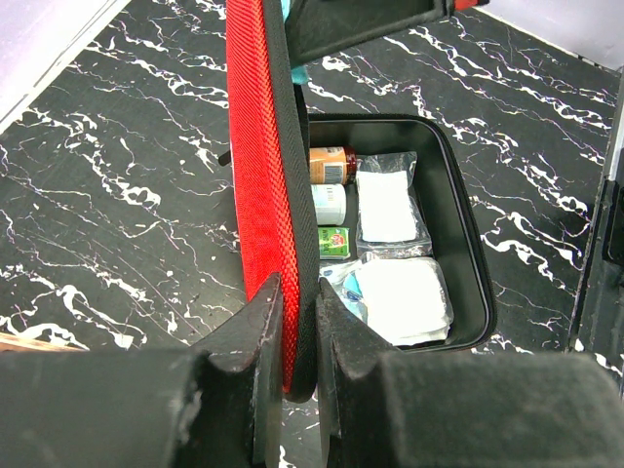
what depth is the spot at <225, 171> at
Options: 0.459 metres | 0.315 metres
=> 0.459 metres
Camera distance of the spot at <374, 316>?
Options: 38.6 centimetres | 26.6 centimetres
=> 38.6 centimetres
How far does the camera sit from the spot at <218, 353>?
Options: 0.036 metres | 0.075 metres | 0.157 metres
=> 0.075 metres
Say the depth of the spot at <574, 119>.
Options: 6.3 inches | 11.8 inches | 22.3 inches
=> 22.3 inches
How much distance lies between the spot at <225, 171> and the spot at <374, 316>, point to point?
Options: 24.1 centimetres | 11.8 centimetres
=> 24.1 centimetres
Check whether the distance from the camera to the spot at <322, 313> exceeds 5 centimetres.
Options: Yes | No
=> Yes
